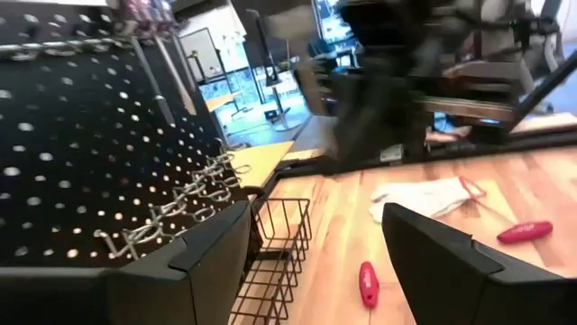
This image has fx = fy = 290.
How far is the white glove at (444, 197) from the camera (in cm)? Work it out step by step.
Real size: about 20.4 cm
Endpoints: (372, 205), (485, 193)
Apparent size = sqrt((485 - 372)^2 + (205 - 193)^2) = 114 px
Depth = focal length * real size / apparent size = 290 * 20.4 / 114 = 51.9 cm
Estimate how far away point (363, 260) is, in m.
0.47
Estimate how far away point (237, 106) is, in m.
4.53
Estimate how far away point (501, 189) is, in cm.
52.7
